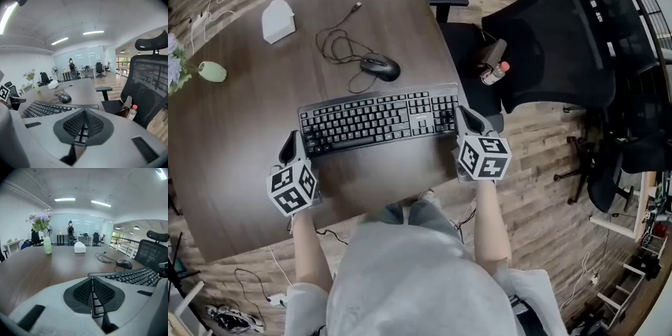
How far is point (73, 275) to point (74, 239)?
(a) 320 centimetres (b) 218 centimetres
(a)
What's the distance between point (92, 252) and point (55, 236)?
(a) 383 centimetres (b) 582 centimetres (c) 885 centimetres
(a)
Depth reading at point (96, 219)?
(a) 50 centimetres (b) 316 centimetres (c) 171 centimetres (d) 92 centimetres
(b)
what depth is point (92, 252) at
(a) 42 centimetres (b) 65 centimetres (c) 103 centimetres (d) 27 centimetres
(a)
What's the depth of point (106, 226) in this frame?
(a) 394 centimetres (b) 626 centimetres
(a)
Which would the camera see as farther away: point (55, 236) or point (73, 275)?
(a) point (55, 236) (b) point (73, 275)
(a)
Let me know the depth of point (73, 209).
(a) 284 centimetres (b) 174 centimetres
(a)
